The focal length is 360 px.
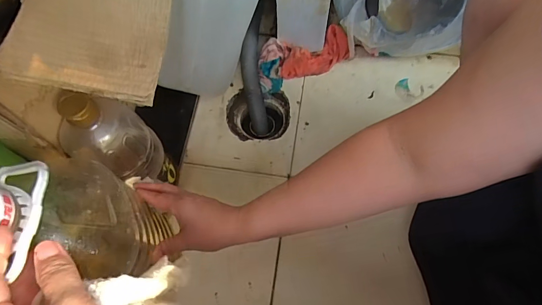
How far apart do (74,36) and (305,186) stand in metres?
0.274

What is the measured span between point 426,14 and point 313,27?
7.92 inches

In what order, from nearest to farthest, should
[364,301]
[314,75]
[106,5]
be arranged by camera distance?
[106,5] → [364,301] → [314,75]

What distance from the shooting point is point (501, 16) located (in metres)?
0.299

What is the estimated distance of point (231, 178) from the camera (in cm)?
63.9

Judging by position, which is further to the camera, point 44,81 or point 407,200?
point 407,200

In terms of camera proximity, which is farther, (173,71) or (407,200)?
(173,71)

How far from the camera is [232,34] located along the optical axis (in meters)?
0.554

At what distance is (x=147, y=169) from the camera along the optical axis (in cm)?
49.8

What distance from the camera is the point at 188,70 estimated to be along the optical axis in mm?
616

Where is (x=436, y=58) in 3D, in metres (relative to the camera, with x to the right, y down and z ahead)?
(0.326, -0.185, 0.718)

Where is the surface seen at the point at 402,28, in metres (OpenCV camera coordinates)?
(0.240, -0.225, 0.664)

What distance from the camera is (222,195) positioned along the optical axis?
0.627 meters

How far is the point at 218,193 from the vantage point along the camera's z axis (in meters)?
0.628

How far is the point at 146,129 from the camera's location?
19.84 inches

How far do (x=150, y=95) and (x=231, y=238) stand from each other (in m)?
0.181

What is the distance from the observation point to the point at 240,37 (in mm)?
565

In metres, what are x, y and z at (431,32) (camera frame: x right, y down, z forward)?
(0.278, -0.208, 0.631)

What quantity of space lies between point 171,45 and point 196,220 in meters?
0.286

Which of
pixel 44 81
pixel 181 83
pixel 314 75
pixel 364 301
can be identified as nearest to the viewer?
pixel 44 81

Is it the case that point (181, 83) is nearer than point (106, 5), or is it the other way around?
point (106, 5)

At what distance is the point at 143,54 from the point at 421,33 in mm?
486

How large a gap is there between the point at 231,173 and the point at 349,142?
0.963 ft
